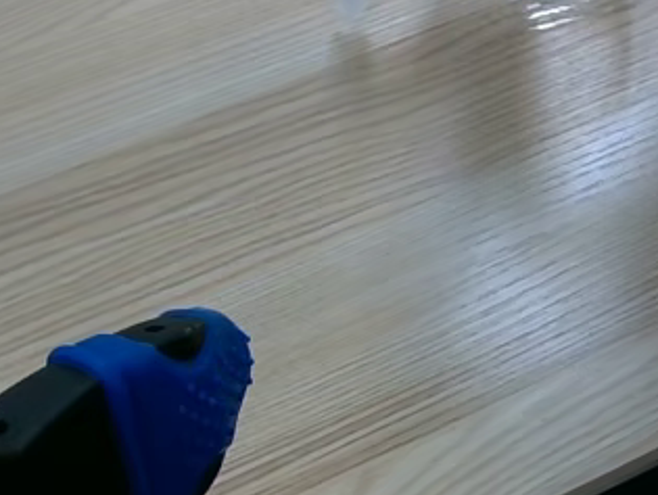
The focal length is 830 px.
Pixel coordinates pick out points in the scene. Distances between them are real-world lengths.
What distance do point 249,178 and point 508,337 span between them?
0.121 m

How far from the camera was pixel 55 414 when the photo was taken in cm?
8.7

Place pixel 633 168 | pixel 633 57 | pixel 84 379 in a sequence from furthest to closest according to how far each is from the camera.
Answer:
pixel 633 57, pixel 633 168, pixel 84 379

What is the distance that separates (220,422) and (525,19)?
11.08 inches

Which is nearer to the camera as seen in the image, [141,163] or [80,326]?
[80,326]

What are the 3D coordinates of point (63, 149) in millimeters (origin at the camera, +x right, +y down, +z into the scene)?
(-105, -39, 357)

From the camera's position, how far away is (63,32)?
0.394 meters

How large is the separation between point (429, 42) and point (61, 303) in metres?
0.178

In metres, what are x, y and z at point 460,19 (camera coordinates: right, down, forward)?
(0.056, -0.097, 0.353)

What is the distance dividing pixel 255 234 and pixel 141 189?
0.054m

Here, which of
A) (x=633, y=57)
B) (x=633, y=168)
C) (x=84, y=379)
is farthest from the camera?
(x=633, y=57)

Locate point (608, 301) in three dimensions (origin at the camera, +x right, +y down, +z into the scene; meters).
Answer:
(0.096, 0.018, 0.273)

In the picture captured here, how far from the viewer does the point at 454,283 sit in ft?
0.947

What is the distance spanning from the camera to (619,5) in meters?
0.341

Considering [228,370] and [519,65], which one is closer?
[228,370]

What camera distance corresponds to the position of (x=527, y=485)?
247mm

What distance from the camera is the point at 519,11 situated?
1.146 feet

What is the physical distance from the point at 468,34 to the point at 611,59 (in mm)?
60

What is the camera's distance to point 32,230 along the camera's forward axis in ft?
1.108

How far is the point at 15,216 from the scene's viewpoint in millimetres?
343

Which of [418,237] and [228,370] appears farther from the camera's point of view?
[418,237]

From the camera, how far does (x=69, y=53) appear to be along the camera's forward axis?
0.386m

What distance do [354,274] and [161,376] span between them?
201 millimetres
